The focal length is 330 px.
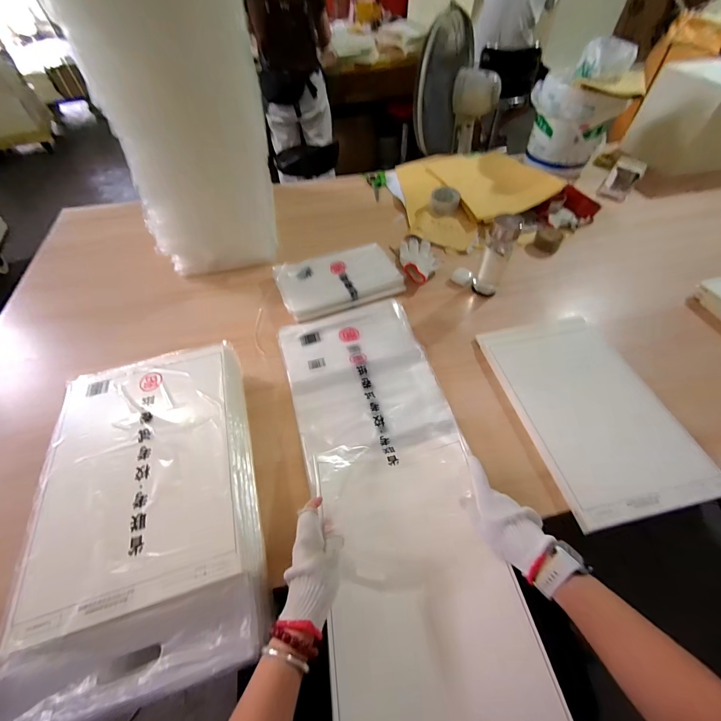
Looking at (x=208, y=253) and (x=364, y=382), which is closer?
(x=364, y=382)

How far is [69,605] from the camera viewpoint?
1.282 ft

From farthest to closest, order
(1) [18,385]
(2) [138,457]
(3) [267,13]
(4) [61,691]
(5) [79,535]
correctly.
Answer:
(3) [267,13] > (1) [18,385] > (2) [138,457] > (5) [79,535] > (4) [61,691]

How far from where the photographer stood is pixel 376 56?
2.031 metres

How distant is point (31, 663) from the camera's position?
0.362 m

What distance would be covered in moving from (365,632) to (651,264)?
3.327 feet

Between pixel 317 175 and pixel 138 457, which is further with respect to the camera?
pixel 317 175

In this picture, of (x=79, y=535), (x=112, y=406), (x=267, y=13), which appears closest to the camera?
(x=79, y=535)

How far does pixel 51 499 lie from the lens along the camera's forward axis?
1.501ft

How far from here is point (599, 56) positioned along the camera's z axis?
3.144ft

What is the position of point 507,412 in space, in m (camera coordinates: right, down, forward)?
(0.283, 0.101, 0.633)

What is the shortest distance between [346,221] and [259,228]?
422 millimetres

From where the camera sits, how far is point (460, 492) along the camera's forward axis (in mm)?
514

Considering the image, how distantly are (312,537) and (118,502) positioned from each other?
0.910ft

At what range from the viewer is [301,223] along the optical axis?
117.9 cm

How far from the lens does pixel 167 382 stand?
58.1cm

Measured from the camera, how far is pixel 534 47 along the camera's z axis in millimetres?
1812

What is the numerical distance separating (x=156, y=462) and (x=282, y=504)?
204 mm

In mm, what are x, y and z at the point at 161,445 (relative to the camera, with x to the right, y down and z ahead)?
(-309, 132, 512)

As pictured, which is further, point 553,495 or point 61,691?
point 553,495

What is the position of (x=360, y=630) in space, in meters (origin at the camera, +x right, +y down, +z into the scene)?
(0.000, 0.393, 0.480)

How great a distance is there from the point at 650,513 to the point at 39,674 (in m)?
0.796

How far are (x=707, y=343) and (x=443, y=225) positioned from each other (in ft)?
2.302
